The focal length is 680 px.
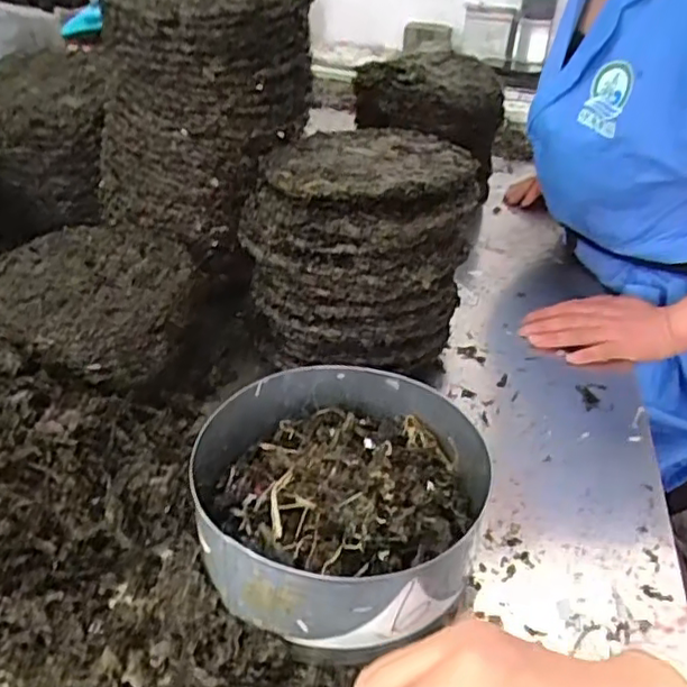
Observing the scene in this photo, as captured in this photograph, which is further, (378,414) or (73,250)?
(73,250)

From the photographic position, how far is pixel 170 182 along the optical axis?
2.292 feet

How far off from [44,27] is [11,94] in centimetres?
88.5

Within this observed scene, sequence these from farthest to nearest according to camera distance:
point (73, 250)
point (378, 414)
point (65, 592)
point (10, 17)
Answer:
point (10, 17) → point (73, 250) → point (378, 414) → point (65, 592)

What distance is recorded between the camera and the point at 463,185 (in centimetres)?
64.6

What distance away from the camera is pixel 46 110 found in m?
0.759

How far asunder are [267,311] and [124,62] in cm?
28.2

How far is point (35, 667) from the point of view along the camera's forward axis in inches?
16.63

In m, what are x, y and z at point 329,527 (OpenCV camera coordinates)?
(-0.009, 0.124, 0.461)

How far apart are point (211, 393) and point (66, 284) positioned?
16.5 centimetres

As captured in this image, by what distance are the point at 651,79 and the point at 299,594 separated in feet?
2.263

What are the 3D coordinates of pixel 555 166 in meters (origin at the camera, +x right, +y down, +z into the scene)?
(0.277, -0.231, 0.894)

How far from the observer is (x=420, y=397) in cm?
54.6

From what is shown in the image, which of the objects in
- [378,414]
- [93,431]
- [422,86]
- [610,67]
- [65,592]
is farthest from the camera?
[422,86]

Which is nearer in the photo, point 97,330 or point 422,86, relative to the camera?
point 97,330

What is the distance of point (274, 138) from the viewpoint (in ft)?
2.289

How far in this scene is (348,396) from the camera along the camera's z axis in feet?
1.876

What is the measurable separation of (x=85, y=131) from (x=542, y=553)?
657 millimetres

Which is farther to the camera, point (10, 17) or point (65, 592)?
point (10, 17)

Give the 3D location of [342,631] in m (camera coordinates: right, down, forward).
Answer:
(0.000, 0.175, 0.414)

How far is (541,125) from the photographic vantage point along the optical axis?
967 mm

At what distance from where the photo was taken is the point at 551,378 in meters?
0.711

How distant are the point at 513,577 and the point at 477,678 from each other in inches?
10.09
